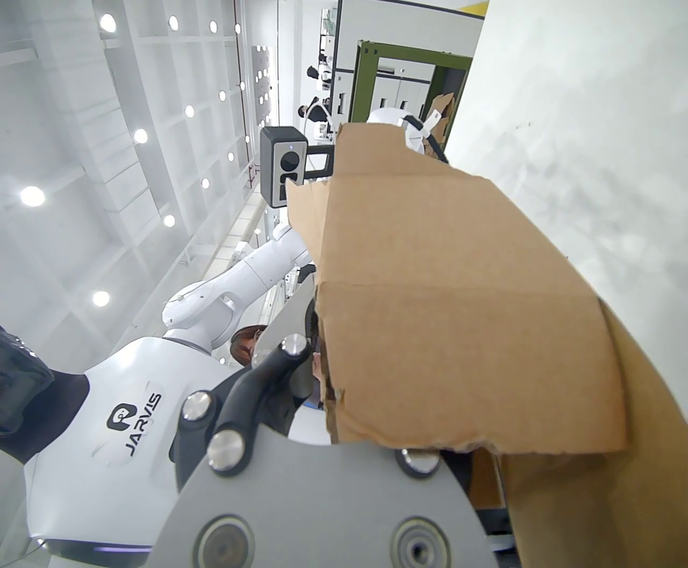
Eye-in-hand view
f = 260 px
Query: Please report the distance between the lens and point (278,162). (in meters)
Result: 0.214 meters.
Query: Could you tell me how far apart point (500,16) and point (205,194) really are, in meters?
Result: 6.798 meters.
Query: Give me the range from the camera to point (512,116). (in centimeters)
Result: 31.6 centimeters.
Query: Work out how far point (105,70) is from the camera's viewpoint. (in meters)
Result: 3.557 meters.
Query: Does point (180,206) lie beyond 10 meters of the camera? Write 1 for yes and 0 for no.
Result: 0
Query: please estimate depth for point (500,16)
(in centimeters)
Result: 33.0 centimeters.
